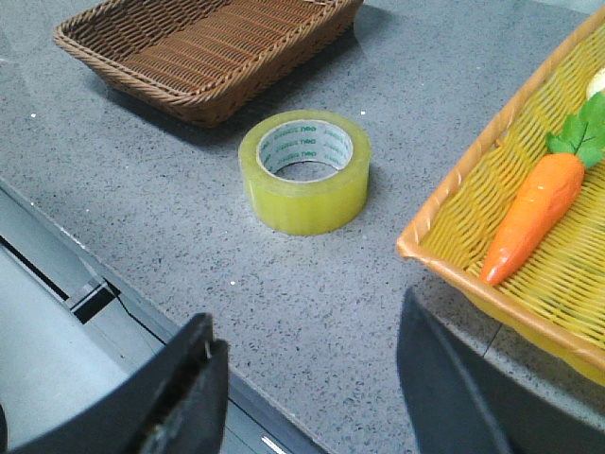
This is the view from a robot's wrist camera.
Of the point at [239, 124] and the point at [488, 237], the shallower in depth is the point at [488, 237].
The distance separating the point at [46, 387] and the point at [375, 312] is roughly 119 cm.
The point at [303, 142] has a depth from the camera of 44 cm.
For the point at [433, 187] versus the point at [46, 387], closer to the camera is the point at [433, 187].
In camera coordinates, the point at [154, 249] has a depth of 39 cm.
The picture puts the point at [375, 312] at a depth of 34 cm.
